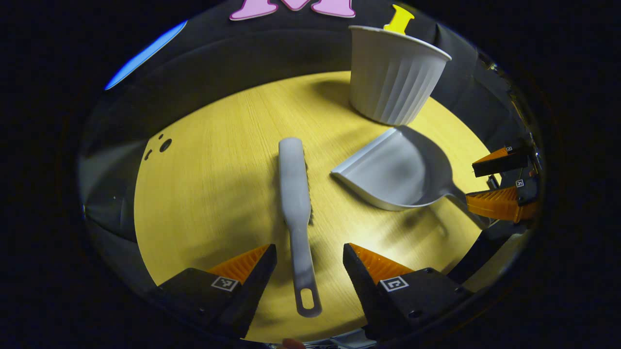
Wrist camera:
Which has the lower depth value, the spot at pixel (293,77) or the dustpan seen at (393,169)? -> dustpan seen at (393,169)
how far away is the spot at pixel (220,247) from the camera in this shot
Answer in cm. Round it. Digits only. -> 18
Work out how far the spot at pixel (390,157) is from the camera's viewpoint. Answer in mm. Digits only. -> 247
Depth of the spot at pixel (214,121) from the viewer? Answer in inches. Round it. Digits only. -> 13
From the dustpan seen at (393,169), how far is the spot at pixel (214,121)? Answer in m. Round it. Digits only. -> 0.42
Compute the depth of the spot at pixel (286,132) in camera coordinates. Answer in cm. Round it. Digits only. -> 29
